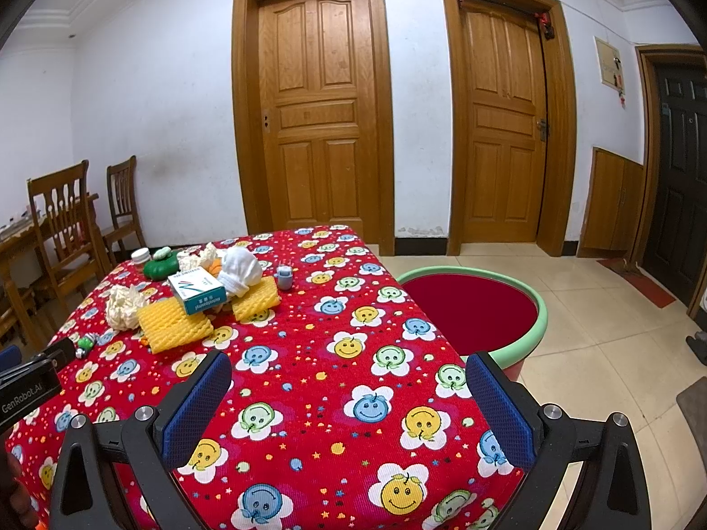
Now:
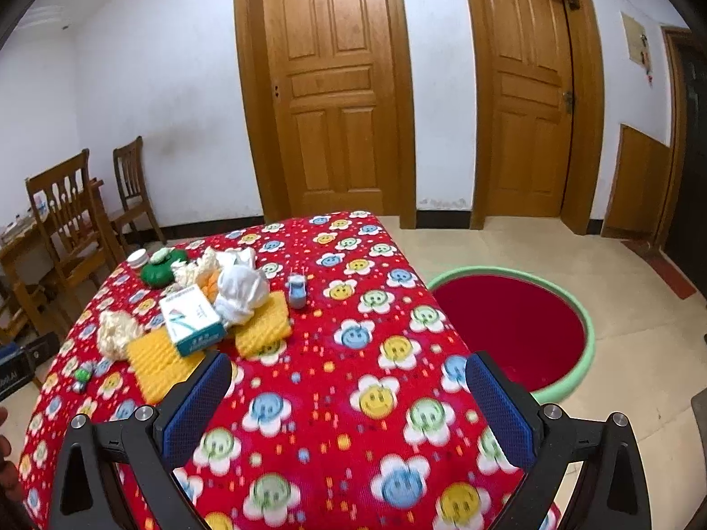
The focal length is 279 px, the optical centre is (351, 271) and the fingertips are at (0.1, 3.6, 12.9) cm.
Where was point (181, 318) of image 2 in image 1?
[189, 286]
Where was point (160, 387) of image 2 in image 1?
[166, 338]
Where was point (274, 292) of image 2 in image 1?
[266, 277]
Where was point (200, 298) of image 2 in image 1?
[205, 274]
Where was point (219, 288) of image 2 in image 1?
[222, 266]
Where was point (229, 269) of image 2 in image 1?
[231, 251]
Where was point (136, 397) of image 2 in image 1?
[139, 355]
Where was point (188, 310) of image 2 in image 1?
[195, 281]
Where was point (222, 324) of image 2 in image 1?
[224, 290]
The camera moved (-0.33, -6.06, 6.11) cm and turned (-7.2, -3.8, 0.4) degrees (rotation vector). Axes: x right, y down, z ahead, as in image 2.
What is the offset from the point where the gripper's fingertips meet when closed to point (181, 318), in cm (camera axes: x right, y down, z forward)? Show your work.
Match in image 1: (189, 286)
Lens distortion: too large to triangulate
Estimated depth ≈ 21.8 cm
Right of the camera ≈ -15.4 cm
Down from the camera ≈ 4.3 cm
Offset = (right, down, depth) - fingertips = (-15.4, 4.3, 21.8) - (0.1, 3.6, 12.9) = (-15.5, 0.7, 8.9) cm
Is that point where the fingertips would close? no
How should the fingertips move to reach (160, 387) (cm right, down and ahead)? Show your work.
Match in image 1: (166, 338)
Lens distortion: too large to triangulate
Estimated depth ≈ 18.2 cm
Right of the camera ≈ -16.3 cm
Down from the camera ≈ 9.9 cm
Offset = (right, down, depth) - fingertips = (-16.3, 9.9, 18.2) - (0.1, 3.6, 12.9) = (-16.4, 6.3, 5.3) cm
Is that point where the fingertips would close? no
